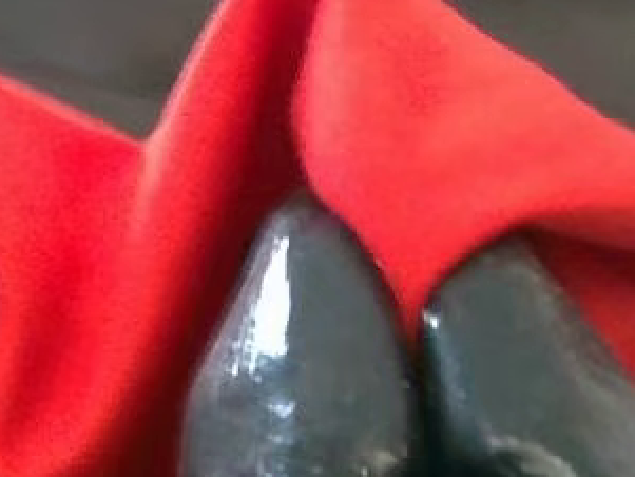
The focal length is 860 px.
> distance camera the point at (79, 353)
0.078 metres
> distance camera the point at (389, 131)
0.076 metres
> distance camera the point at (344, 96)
0.079 metres
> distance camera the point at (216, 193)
0.083 metres
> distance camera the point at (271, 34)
0.090 metres
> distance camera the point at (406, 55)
0.085 metres
